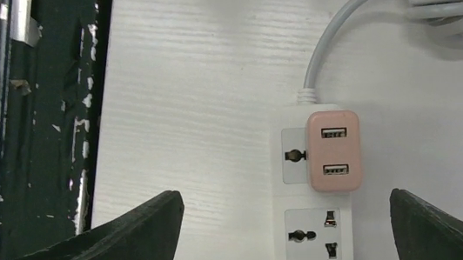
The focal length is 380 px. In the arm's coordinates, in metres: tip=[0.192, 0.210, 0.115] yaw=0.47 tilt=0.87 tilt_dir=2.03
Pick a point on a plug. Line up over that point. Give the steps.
Plug: pixel (332, 129)
Going straight down, the gripper lands at: (283, 180)
Offset right in the picture: about 0.023 m
Offset up in the picture: about 0.028 m
Picture right, in the arm's axes = (cos(yaw), sin(yaw)) = (cos(0.47), sin(0.47)) = (0.892, 0.453)
Picture up, in the arm's axes = (-sin(yaw), cos(yaw)) = (-0.453, 0.892)
Move = offset right * picture right + offset up * picture up = 0.023 * (0.892, 0.453) + 0.028 * (-0.453, 0.892) = (0.008, 0.035) m
Goal = tip + move = (0.192, 0.210) + (0.008, 0.035) = (0.200, 0.245) m
Length of the move = sqrt(0.008^2 + 0.035^2) = 0.036 m
Lined up already (within 0.02 m)? 0.036 >= 0.02, so no
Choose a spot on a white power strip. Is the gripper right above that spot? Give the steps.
White power strip: pixel (312, 214)
Going straight down, the gripper lands at: (283, 180)
Offset right in the picture: about 0.017 m
Offset up in the picture: about -0.021 m
Picture right, in the arm's axes = (cos(yaw), sin(yaw)) = (cos(0.47), sin(0.47)) = (0.892, 0.453)
Picture up, in the arm's axes = (-sin(yaw), cos(yaw)) = (-0.453, 0.892)
Move = offset right * picture right + offset up * picture up = 0.017 * (0.892, 0.453) + (-0.021) * (-0.453, 0.892) = (0.025, -0.011) m
Goal = tip + move = (0.192, 0.210) + (0.025, -0.011) = (0.217, 0.199) m
Length of the move = sqrt(0.025^2 + (-0.011)^2) = 0.027 m
Lined up (within 0.02 m)? 0.027 >= 0.02, so no
